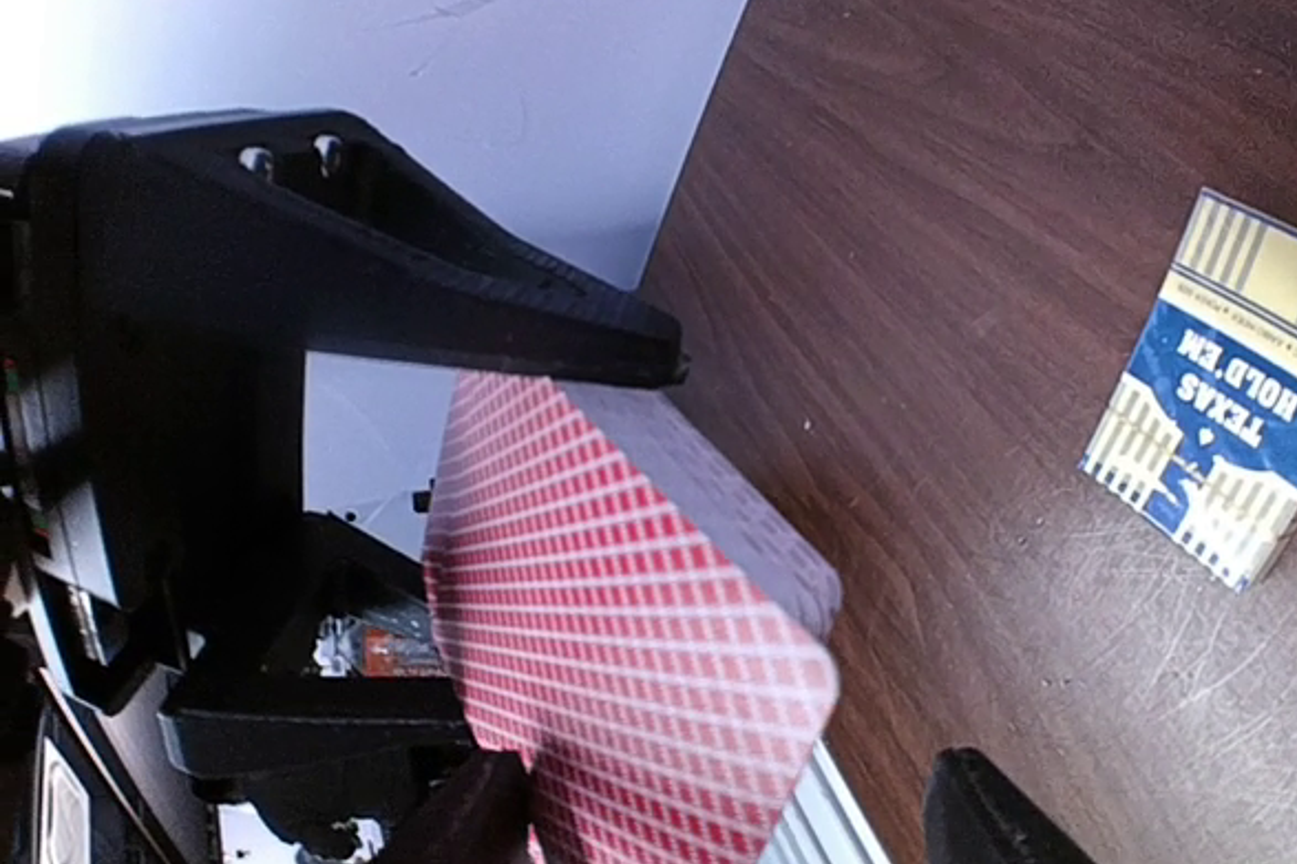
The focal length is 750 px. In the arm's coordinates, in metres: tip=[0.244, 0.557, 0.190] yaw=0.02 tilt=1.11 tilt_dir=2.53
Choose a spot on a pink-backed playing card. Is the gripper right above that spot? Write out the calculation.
Pink-backed playing card: pixel (610, 575)
Going straight down, the gripper lands at: (729, 796)
Error right in the picture ~ 0.014 m, ignoring height (the point only appears left of the landing spot because of the viewpoint)
Error up in the picture ~ 0.033 m
Picture right, in the arm's axes = (cos(yaw), sin(yaw)) = (cos(0.02), sin(0.02)) = (1.000, 0.020)
Picture up, in the arm's axes = (-sin(yaw), cos(yaw)) = (-0.020, 1.000)
Move = error right * picture right + error up * picture up = 0.014 * (1.000, 0.020) + 0.033 * (-0.020, 1.000) = (0.013, 0.033) m
New position = tip + move = (0.244, 0.557) + (0.013, 0.033) = (0.257, 0.590) m
Distance to move = sqrt(0.013**2 + 0.033**2) = 0.035 m
Lined up (within 0.02 m)? 0.035 >= 0.02, so no
